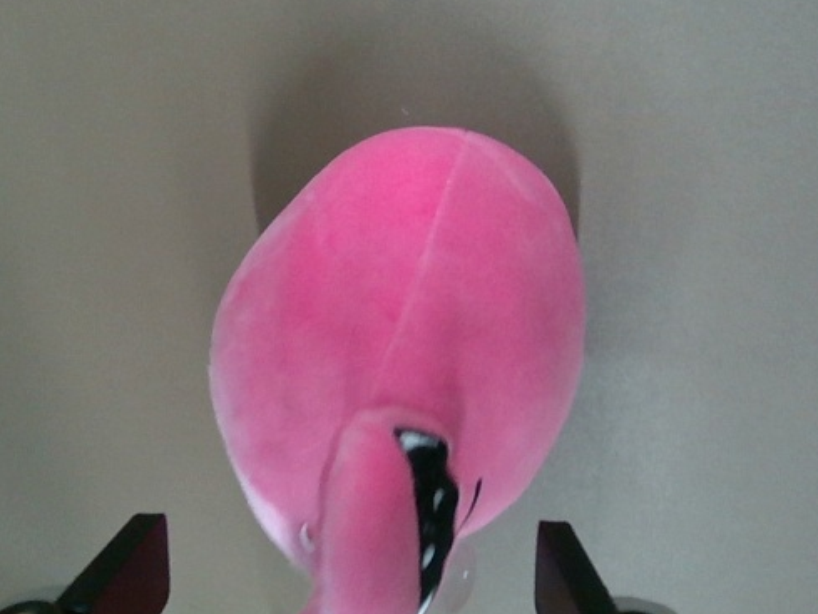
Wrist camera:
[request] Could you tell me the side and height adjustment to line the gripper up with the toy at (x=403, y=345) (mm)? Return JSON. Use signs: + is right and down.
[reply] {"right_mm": 13, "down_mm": -53}
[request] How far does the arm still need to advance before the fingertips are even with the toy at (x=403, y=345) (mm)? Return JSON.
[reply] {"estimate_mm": 18}
